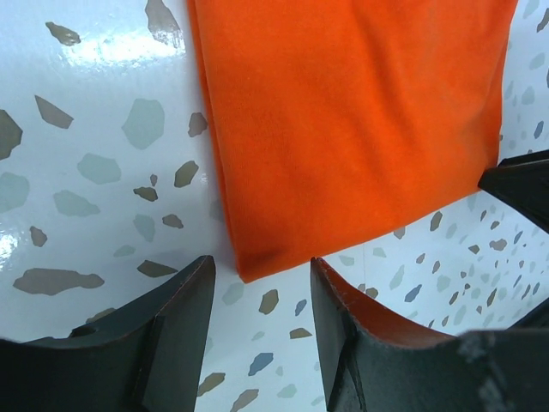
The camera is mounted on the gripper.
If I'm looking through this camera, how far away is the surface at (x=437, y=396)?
around 4.1 centimetres
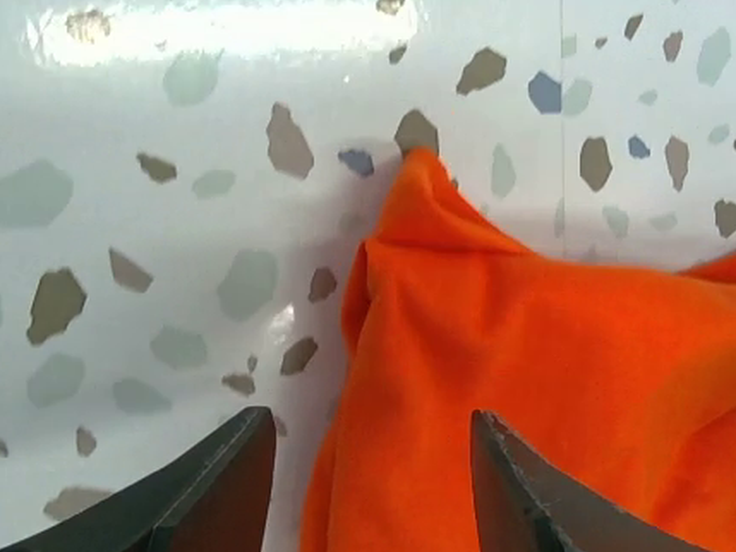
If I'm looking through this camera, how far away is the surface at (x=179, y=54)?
around 17.4 centimetres
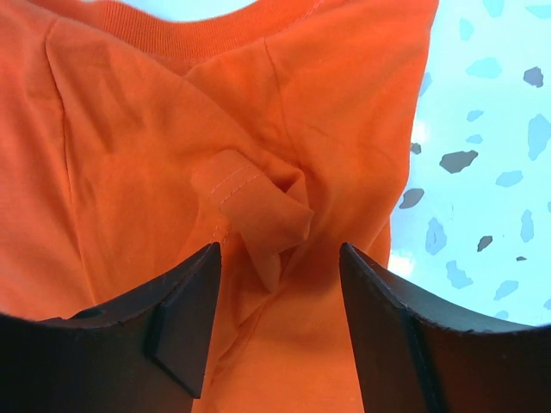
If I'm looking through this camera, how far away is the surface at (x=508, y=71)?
around 16.1 centimetres
